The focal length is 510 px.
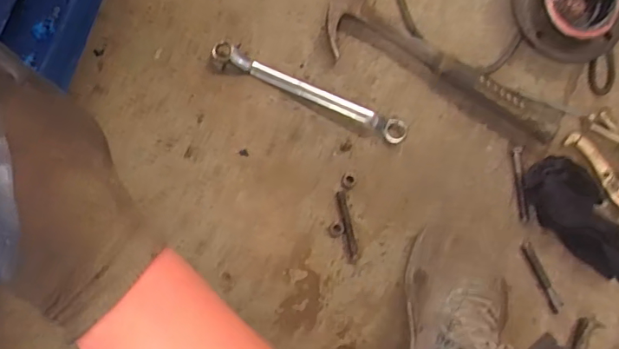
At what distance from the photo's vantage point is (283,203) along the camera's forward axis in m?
0.619

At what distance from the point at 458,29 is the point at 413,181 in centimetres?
20.4

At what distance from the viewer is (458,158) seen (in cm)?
64.6

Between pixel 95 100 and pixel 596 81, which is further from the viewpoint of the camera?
pixel 596 81

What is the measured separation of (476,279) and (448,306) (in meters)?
0.055

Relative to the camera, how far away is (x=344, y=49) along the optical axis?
634 mm

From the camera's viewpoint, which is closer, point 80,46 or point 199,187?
point 80,46

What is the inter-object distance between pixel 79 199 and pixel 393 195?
1.520 ft

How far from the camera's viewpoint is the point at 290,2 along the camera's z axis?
0.626m

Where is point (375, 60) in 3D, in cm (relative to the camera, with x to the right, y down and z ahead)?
(8.3, -14.3, 63.7)

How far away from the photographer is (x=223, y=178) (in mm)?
612

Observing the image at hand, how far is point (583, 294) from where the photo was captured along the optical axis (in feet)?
2.183

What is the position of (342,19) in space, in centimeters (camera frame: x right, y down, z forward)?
(4.1, -19.0, 62.4)

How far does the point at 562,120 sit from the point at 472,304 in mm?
274

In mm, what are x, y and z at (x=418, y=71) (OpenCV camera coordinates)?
(136, -129, 636)

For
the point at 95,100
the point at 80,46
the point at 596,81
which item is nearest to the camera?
the point at 80,46

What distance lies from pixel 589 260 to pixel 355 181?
31.3cm

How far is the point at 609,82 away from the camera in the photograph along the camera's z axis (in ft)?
2.229

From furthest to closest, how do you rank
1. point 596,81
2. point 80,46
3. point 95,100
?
point 596,81 → point 95,100 → point 80,46

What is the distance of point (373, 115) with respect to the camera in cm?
61.5

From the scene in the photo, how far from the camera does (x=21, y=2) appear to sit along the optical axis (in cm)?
37.6

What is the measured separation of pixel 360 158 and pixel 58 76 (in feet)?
1.156
